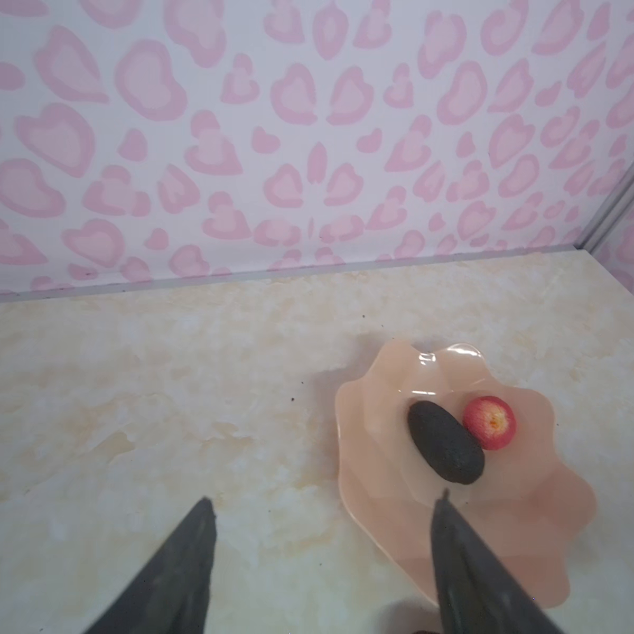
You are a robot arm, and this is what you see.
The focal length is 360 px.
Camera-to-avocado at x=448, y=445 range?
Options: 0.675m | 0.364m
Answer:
0.364m
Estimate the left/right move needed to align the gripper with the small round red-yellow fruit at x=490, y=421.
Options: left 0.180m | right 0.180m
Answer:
right 0.180m
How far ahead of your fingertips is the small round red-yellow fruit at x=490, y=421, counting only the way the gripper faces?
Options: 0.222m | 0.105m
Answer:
0.222m
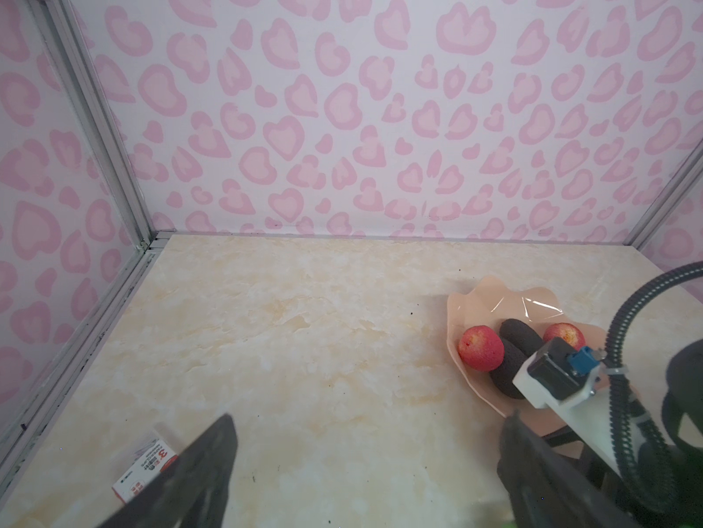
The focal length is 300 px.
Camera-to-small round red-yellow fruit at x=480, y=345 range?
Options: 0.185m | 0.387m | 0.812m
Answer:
0.387m
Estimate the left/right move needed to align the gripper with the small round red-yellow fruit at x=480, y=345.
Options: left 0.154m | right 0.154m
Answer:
right 0.154m
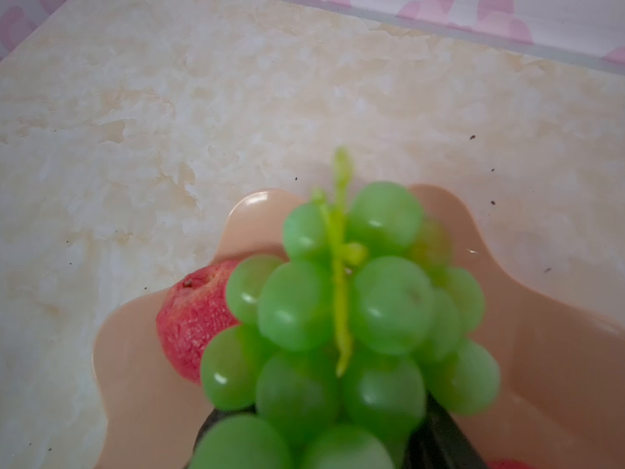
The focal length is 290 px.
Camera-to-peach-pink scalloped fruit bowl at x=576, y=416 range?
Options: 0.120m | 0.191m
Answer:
0.120m
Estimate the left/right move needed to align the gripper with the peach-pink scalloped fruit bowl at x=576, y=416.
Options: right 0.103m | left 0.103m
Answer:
right 0.103m
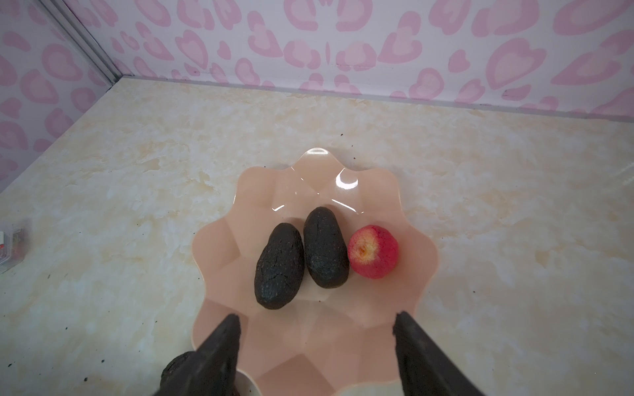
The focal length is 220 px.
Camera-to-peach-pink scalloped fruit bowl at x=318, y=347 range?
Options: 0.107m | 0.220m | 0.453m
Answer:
0.220m
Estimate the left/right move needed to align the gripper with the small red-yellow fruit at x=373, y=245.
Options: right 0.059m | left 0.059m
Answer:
right 0.059m
